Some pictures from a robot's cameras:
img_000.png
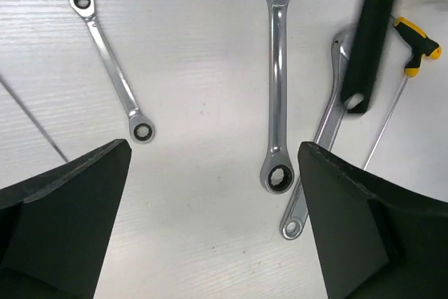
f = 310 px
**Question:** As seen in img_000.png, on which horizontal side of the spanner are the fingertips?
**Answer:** right

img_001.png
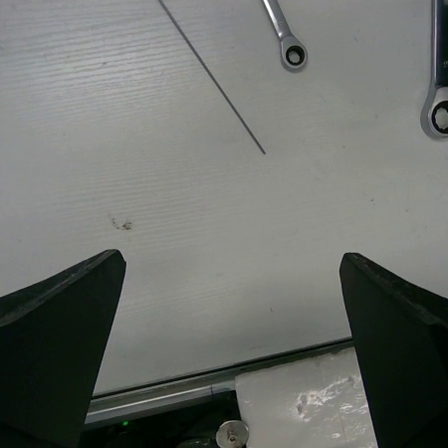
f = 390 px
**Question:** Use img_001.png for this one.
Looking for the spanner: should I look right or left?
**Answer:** right

